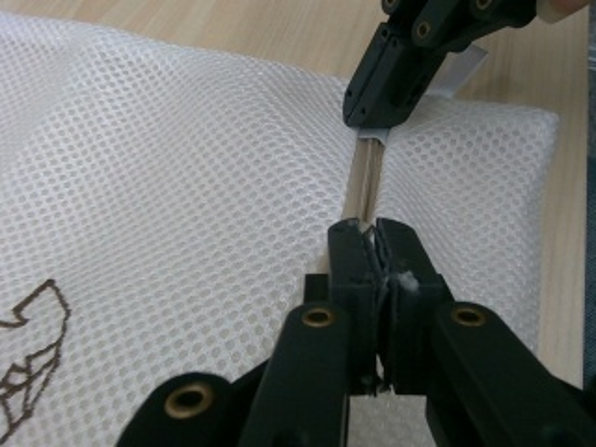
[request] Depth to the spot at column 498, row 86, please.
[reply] 17.9 cm.
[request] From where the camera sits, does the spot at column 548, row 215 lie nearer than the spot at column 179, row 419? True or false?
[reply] False.
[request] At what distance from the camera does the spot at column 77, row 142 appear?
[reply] 18.5 cm.
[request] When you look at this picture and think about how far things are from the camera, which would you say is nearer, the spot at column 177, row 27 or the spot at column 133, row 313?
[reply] The spot at column 133, row 313.
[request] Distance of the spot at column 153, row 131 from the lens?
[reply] 18.5 cm.
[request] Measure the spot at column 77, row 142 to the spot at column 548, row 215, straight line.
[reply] 20.0 cm.
